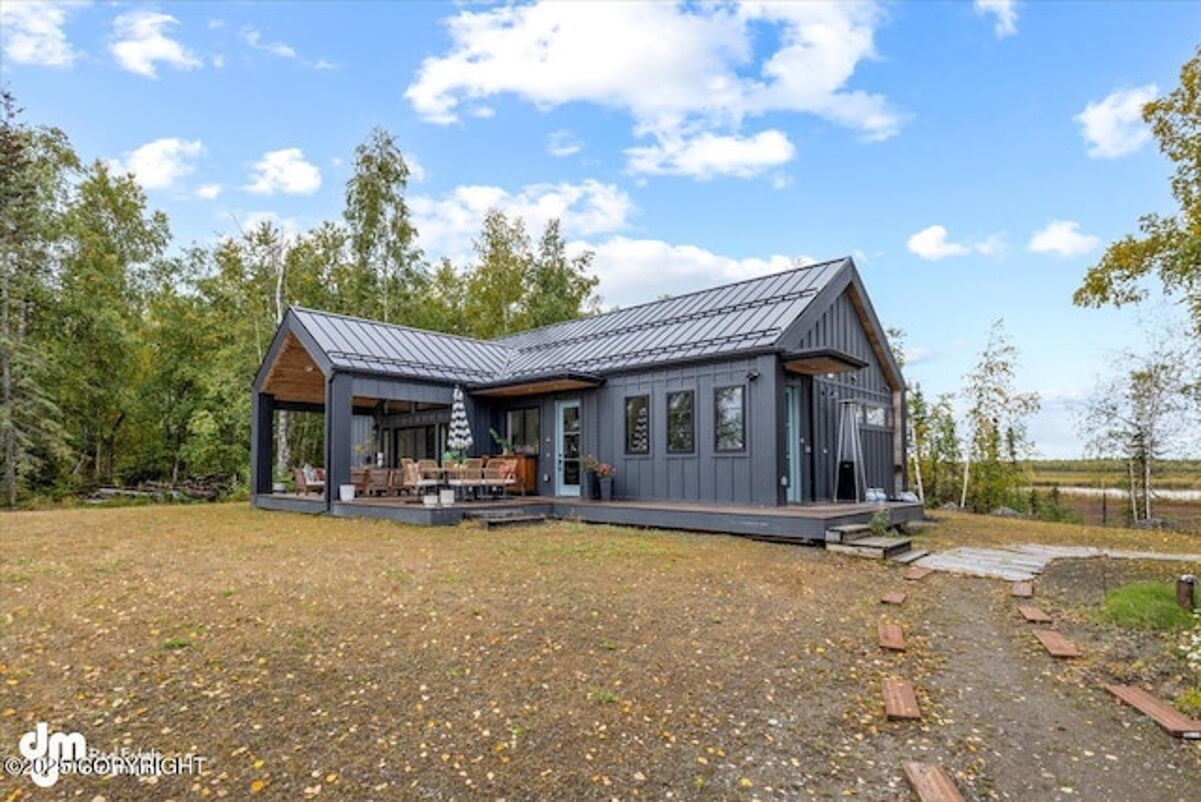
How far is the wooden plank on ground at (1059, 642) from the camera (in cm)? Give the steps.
Edges: (1035, 629), (1075, 658)
True size ≈ 34.4 cm
Apparent size = sqrt((1075 - 1035)^2 + (658 - 629)^2) = 49 px
Focal length ≈ 640 px
Depth = focal length * true size / apparent size = 640 * 34.4 / 49 = 449.3 cm
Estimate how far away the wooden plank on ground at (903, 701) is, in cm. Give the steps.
Edges: (899, 677), (899, 720)
True size ≈ 23.2 cm
Apparent size = 720 - 677 = 43 px
Depth = focal length * true size / apparent size = 640 * 23.2 / 43 = 345.3 cm
